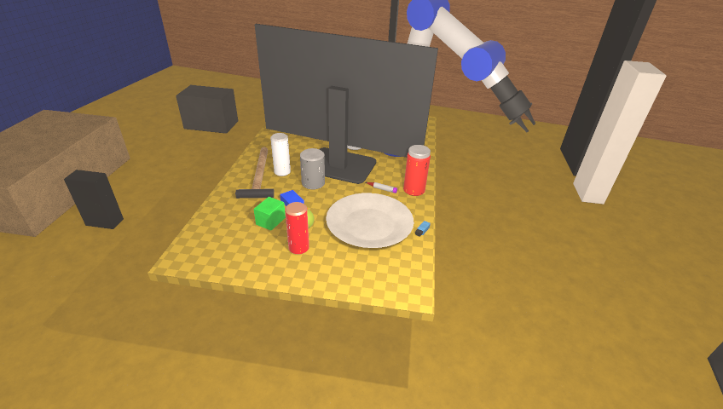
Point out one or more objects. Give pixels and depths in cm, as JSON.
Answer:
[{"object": "can", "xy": [297, 227], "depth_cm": 99.0}, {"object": "monitor", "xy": [345, 94], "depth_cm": 121.3}, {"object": "block", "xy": [290, 198], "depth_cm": 120.4}]

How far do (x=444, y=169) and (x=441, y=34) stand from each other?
156.1cm

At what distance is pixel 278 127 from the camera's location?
4.579ft

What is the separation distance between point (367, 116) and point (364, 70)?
0.141 meters

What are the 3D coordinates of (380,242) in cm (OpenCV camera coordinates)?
(5.1, 10.0, 108.2)

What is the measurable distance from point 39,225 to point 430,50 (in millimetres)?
2077

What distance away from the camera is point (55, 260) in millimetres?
1896

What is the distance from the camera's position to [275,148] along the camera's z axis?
127.4cm

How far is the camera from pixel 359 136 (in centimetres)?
130.9

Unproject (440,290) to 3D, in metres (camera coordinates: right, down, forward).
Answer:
(0.353, 0.388, 1.833)

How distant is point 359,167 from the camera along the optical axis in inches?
54.38

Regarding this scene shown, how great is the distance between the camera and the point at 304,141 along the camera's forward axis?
5.028ft

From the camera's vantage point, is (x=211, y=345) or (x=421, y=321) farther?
(x=421, y=321)

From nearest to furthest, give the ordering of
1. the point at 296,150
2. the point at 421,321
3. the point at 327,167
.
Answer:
the point at 327,167, the point at 296,150, the point at 421,321

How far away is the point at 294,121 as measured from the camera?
1.360 meters

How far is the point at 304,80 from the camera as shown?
1.262 m

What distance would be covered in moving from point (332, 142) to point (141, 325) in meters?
1.083

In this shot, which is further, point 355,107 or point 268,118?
point 268,118
